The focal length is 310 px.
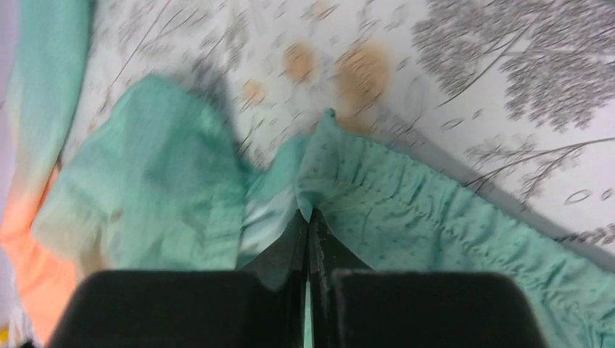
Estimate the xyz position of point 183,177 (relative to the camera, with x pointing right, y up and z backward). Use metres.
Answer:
(-0.076, 0.000, -0.187)

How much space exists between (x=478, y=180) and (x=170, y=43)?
21.8cm

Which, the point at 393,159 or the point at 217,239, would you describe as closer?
the point at 393,159

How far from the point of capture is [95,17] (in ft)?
0.843

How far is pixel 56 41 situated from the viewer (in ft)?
0.860

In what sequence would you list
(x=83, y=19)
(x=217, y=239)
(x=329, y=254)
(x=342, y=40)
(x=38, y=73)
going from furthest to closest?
1. (x=38, y=73)
2. (x=83, y=19)
3. (x=217, y=239)
4. (x=342, y=40)
5. (x=329, y=254)

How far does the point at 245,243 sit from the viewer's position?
0.635 ft

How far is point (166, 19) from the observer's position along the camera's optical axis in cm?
22.0

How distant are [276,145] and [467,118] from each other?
10.9 centimetres

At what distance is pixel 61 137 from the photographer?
319 millimetres

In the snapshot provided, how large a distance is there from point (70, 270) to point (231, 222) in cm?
30.1

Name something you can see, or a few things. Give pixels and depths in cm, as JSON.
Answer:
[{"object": "gathered teal hem", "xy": [406, 210], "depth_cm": 15.6}]

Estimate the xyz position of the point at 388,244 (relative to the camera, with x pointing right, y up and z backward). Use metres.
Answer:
(0.039, -0.034, -0.157)

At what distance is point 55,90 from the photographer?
291 millimetres

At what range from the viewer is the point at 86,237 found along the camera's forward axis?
319 millimetres

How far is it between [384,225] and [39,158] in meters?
0.383

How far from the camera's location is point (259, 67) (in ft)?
0.629
